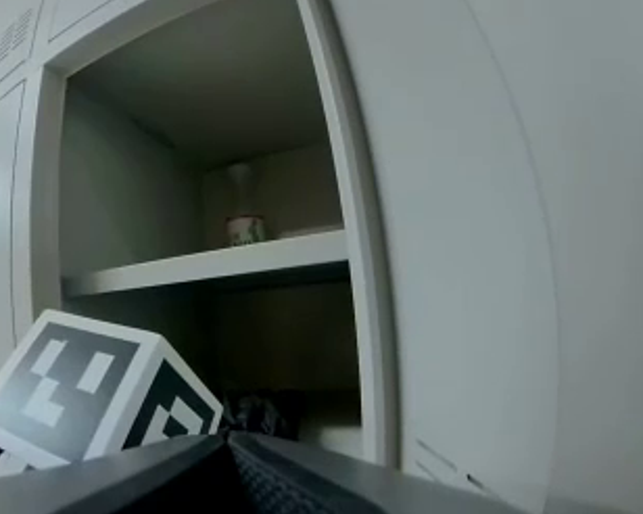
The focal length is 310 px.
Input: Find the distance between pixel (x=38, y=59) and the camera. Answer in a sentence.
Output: Seen from the camera, pixel (x=38, y=59) lies at a depth of 20.2 centimeters.
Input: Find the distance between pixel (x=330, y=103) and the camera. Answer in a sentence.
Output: Seen from the camera, pixel (x=330, y=103) lies at a depth of 15.7 centimeters.
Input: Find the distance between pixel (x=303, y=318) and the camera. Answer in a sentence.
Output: Seen from the camera, pixel (x=303, y=318) lies at a depth of 55.6 centimeters.
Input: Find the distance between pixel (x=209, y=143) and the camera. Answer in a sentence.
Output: Seen from the camera, pixel (x=209, y=143) lies at a depth of 48.1 centimeters.
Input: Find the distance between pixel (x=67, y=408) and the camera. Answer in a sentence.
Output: Seen from the camera, pixel (x=67, y=408) lies at a depth of 8.1 centimeters.
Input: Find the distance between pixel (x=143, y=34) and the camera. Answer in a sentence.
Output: Seen from the camera, pixel (x=143, y=34) lies at a depth of 21.2 centimeters.
